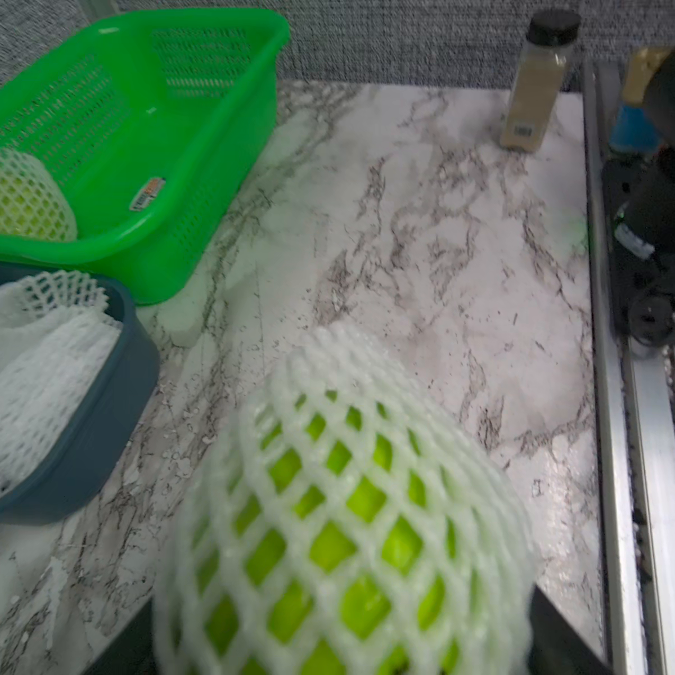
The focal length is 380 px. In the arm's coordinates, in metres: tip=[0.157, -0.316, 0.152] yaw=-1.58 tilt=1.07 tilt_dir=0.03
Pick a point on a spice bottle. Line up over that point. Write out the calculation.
Spice bottle: pixel (539, 82)
Spot straight below the gripper: (340, 557)
Gap right in the picture ≈ 0.181 m
Gap up in the picture ≈ 0.374 m
Picture right, in the arm's axes = (cos(yaw), sin(yaw)) = (cos(-1.58), sin(-1.58)) = (-0.009, -1.000)
Picture up, in the arm's axes = (-sin(yaw), cos(yaw)) = (1.000, -0.009)
Move = gap right × picture right + gap up × picture up = 0.181 × (-0.009, -1.000) + 0.374 × (1.000, -0.009) = (0.372, -0.184) m
Goal = tip + move = (0.157, -0.316) + (0.372, -0.184) = (0.529, -0.500) m
Distance to move = √(0.372² + (-0.184)²) = 0.415 m
Lined up before moving (within 0.02 m)? 0.415 ≥ 0.02, so no
